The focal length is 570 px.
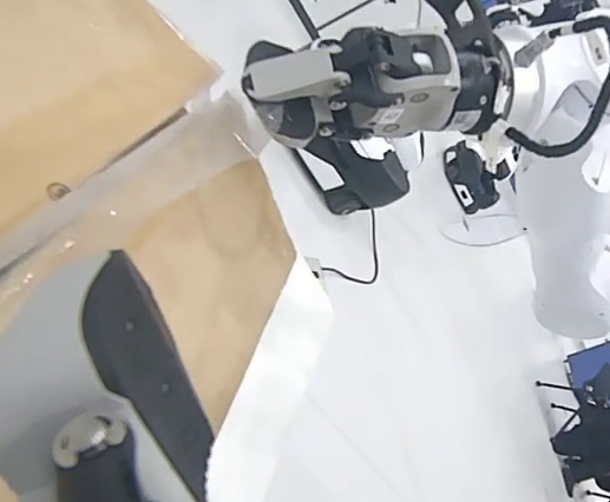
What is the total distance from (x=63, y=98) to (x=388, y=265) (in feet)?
9.264

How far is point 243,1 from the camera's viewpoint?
2.533m

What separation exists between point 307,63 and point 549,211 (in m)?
0.245

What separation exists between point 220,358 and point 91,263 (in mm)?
192

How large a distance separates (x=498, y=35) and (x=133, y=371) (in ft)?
1.130

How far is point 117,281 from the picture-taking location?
110mm

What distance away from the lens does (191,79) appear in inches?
12.64

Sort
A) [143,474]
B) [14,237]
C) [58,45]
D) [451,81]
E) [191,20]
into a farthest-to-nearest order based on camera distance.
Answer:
[191,20], [451,81], [58,45], [14,237], [143,474]

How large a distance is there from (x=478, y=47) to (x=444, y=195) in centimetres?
428.1

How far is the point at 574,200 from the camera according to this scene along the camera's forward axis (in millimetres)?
419

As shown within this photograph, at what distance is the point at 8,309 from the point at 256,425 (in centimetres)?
40.2

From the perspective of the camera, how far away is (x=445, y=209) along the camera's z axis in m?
4.334

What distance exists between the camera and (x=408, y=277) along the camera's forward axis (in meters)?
3.169

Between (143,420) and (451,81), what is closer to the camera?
(143,420)

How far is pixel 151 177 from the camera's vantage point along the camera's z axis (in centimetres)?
28.0

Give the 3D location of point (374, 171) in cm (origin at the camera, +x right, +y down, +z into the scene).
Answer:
(28.3, -32.1, 227.0)

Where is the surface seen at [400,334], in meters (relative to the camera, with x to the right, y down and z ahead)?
(0.478, 0.415, 2.775)

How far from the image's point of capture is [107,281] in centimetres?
10.7

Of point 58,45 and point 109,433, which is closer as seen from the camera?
point 109,433

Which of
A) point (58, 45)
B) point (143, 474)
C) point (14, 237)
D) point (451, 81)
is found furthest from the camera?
point (451, 81)

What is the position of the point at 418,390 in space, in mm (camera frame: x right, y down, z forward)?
(544, 675, 2657)

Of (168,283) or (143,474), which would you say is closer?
(143,474)

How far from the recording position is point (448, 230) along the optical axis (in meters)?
4.201
